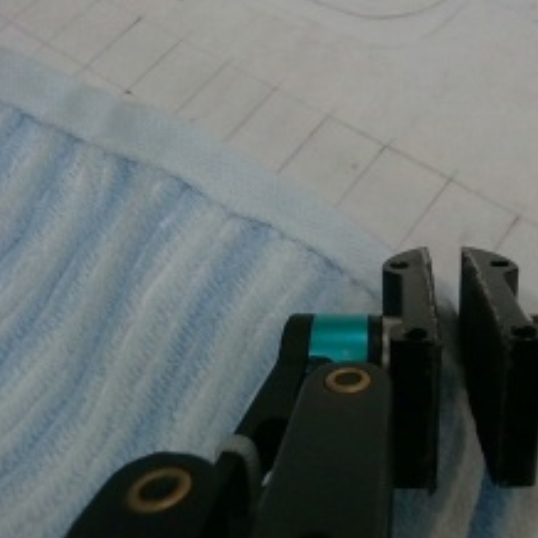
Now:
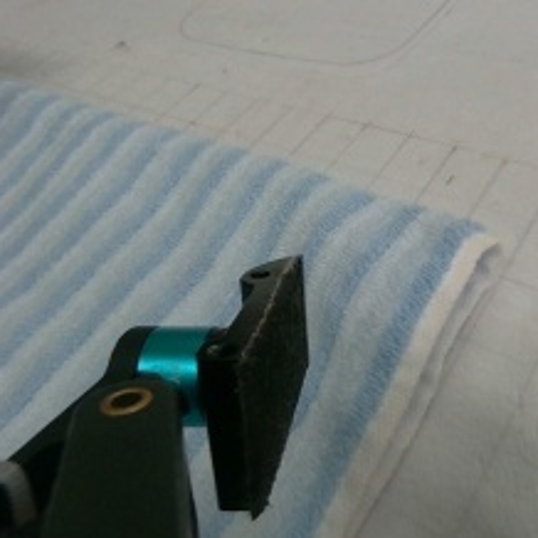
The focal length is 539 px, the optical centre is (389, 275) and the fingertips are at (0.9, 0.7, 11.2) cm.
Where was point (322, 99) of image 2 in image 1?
[322, 82]
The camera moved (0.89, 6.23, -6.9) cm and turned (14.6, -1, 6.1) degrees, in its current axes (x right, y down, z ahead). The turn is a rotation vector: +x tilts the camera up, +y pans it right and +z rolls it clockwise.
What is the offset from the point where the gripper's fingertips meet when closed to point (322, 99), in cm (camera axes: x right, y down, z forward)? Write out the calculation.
Match in image 1: (322, 82)
Lens distortion: small
Without the rotation = (322, 82) rotated by (-14.6, 1, -6.1) degrees = (323, 234)
Shift in y = 234 - 99 = 135 px
Pixels from centre = 234 - 275 = -41 px
Depth = (focal length * move down - pixels from centre * move ahead) / shift = (539 * 6.23 - (-41) * (-6.9)) / 135 = (3357.97 - 282.9) / 135 = 3075.07 / 135 = 22.8 cm
Right of the camera = (x - centre x) * depth / focal length = (322 - 389) * 22.8 / 539 = -2.8 cm
Down from the camera = (y - centre y) * depth / focal length = (99 - 275) * 22.8 / 539 = -7.4 cm
From the fingertips = (right, down, depth) - fingertips = (-2.8, -7.4, 22.8) - (0.9, 0.7, 11.2) = (-3.7, -8.1, 11.6) cm
Between the fingers? no
